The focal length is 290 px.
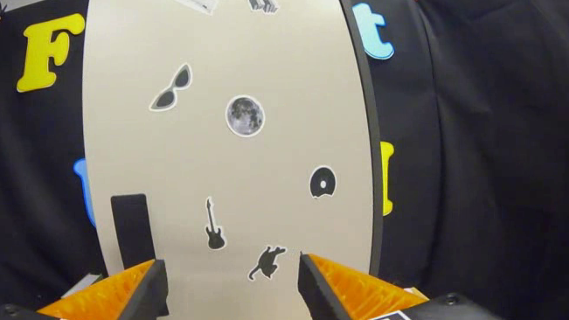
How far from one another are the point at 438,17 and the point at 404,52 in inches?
10.19

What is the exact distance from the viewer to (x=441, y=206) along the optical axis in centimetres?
109.2

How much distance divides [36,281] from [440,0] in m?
1.923

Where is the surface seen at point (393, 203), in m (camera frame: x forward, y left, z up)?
(1.040, -0.424, -0.193)

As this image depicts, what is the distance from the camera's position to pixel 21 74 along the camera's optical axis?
0.597 meters

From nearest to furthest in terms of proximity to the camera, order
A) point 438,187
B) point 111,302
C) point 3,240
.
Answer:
point 111,302 < point 3,240 < point 438,187

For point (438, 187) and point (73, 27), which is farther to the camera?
point (438, 187)

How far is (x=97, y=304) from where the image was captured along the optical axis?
3.31 inches

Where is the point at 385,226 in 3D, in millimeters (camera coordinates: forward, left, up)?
(1044, -401, -298)

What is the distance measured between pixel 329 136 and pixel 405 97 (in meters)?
0.838

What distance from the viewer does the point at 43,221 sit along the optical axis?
0.634 m

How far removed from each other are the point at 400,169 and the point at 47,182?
3.988 ft

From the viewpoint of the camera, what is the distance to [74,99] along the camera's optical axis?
2.191ft

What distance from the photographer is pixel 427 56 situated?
3.363ft

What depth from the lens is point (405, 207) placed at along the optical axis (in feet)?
3.462

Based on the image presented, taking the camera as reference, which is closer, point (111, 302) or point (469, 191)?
point (111, 302)

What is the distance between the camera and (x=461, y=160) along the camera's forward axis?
99.2cm

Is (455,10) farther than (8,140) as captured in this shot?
Yes

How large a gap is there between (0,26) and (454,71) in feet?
5.810

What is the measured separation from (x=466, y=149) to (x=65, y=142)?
1.394 metres

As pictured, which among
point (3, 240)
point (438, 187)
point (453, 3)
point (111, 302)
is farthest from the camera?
point (438, 187)

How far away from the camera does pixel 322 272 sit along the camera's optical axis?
0.134 metres

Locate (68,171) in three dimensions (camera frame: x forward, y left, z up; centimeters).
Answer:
(67.3, 63.0, -5.4)
